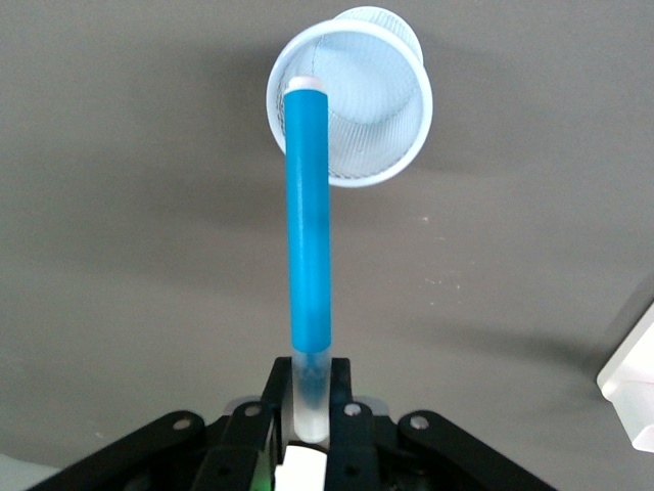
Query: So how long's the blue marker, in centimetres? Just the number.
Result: 12.6
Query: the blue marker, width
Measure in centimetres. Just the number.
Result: 1.3
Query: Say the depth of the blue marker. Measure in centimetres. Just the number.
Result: 11.8
